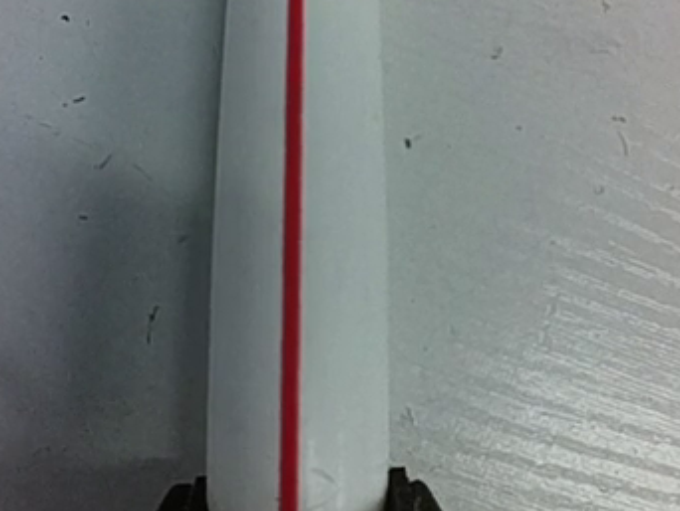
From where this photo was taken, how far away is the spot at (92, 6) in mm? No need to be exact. I'd estimate 119mm.
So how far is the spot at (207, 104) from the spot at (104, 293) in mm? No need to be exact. Close to 37mm.
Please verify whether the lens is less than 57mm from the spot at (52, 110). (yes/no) No.
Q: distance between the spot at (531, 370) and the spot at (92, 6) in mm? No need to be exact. It comes to 104mm.
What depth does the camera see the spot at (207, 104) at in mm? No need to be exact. The depth is 114mm.
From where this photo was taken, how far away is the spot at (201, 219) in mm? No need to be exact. Looks like 110mm.
